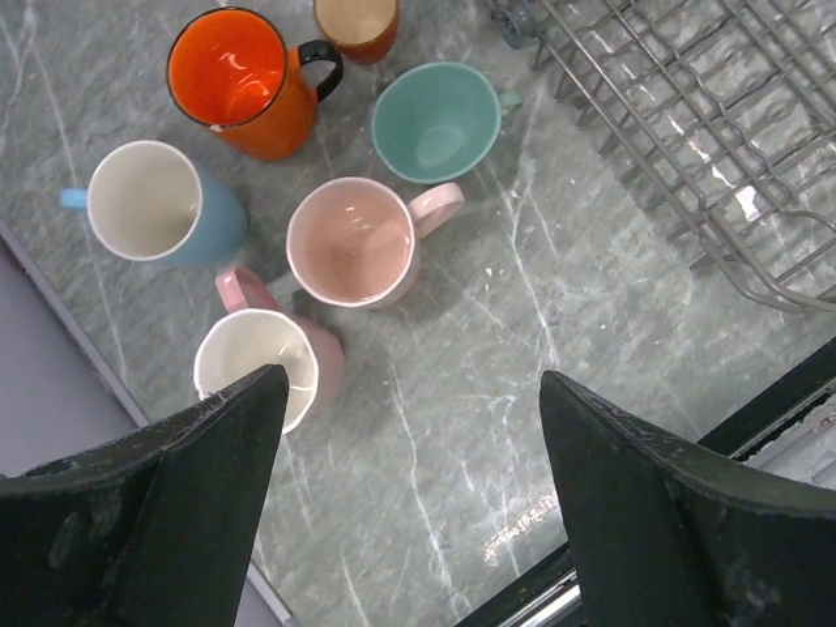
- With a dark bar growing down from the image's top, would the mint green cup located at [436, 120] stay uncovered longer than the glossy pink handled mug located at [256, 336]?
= no
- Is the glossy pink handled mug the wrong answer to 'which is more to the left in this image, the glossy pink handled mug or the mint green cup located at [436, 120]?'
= no
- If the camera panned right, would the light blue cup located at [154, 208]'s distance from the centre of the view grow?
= yes
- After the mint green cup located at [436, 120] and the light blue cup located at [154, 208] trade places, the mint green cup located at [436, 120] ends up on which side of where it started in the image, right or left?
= left
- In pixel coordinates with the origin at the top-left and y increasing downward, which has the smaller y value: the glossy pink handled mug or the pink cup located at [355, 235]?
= the pink cup
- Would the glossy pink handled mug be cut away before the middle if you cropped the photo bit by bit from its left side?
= yes
